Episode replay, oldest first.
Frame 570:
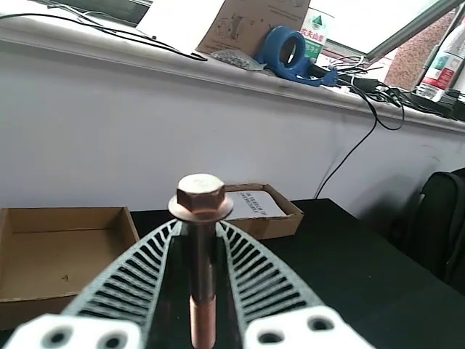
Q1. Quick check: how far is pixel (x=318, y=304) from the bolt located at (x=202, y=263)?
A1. Straight line: 0.049 m.

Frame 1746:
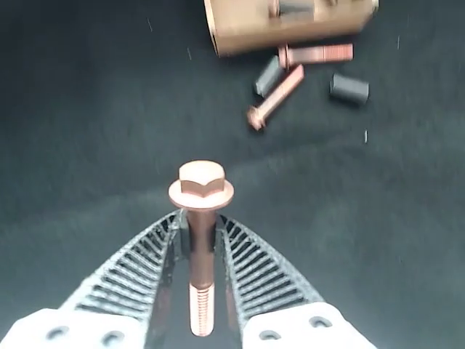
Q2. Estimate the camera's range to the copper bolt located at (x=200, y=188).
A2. Looks like 0.112 m.

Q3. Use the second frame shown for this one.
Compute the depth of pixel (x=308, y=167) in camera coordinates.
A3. Roughly 0.324 m.

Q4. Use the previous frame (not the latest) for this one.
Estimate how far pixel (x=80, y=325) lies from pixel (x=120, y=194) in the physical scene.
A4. Close to 0.468 m.

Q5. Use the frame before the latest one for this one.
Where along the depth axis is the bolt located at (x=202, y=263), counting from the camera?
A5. 0.121 m.

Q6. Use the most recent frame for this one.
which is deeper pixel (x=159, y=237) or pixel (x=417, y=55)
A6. The farther one is pixel (x=417, y=55).

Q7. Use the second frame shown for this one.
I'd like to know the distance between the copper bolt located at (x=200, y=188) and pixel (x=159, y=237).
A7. I get 0.022 m.

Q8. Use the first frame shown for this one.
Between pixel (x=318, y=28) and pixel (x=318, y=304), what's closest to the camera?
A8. It looks like pixel (x=318, y=304) is nearer.

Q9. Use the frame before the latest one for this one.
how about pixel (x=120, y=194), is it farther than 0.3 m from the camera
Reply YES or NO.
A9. YES.

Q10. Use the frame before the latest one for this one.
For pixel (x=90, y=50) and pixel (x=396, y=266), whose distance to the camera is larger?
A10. Pixel (x=396, y=266) is farther.

